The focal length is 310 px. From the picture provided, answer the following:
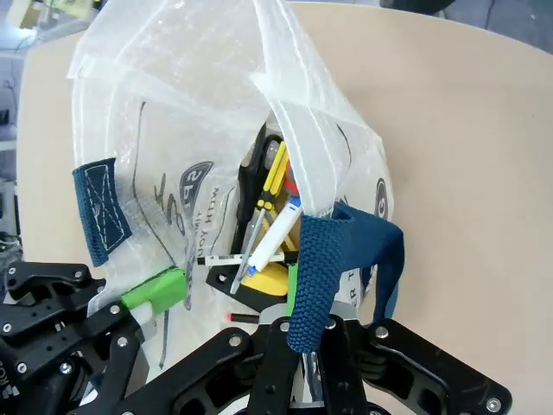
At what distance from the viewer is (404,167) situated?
0.344 meters

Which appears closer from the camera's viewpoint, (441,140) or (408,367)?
(408,367)

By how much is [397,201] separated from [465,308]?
0.167 m

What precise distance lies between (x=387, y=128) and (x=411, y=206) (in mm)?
96

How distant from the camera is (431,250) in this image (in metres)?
0.346

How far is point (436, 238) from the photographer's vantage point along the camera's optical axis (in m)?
0.342

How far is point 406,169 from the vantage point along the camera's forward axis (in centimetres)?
34.4

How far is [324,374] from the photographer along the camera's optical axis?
79 millimetres

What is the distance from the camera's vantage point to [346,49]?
1.128 feet

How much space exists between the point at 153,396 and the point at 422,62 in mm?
402

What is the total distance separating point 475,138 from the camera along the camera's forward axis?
1.027 ft

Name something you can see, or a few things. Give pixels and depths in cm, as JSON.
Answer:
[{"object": "handle", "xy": [333, 250], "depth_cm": 9.1}]

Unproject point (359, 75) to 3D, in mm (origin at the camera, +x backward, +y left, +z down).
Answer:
(-344, -106, -170)

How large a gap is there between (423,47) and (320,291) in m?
0.361

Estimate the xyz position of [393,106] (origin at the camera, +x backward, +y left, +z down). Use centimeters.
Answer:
(-33.8, -14.4, -13.0)

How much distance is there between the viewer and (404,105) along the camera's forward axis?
33.4cm

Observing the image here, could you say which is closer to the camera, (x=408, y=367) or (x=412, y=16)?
(x=408, y=367)
